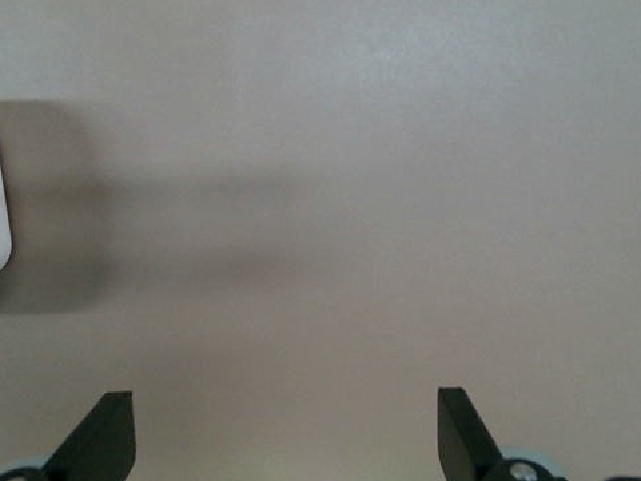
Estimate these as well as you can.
the spot at pixel <217, 64> depth value	56.8 cm
the spot at pixel <4, 325> depth value	65.1 cm
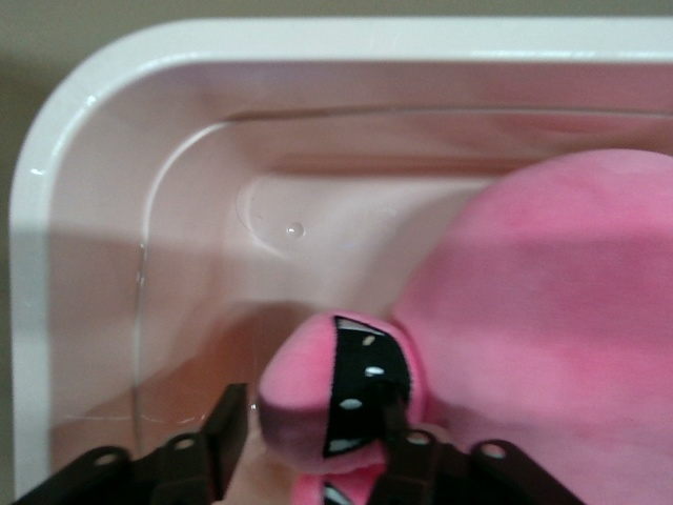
the spot at pixel <237, 228> depth value	24.8 cm
the spot at pixel <576, 72> depth value	10.9 cm
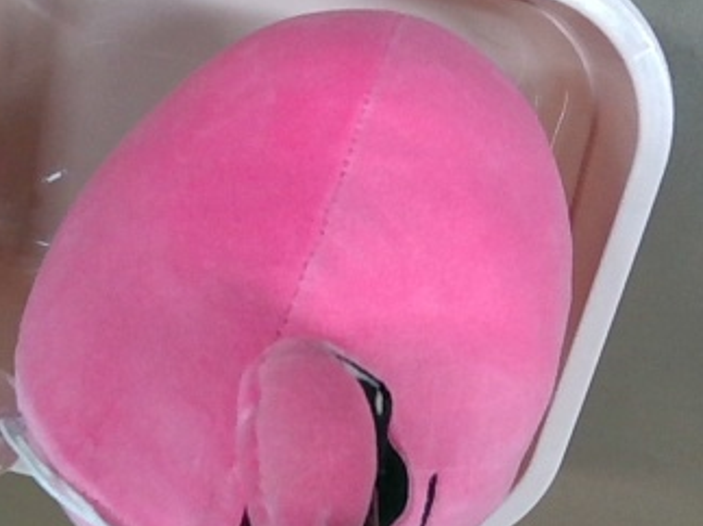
the spot at pixel <627, 127> depth value	29.3 cm
the spot at pixel <551, 335> depth value	20.7 cm
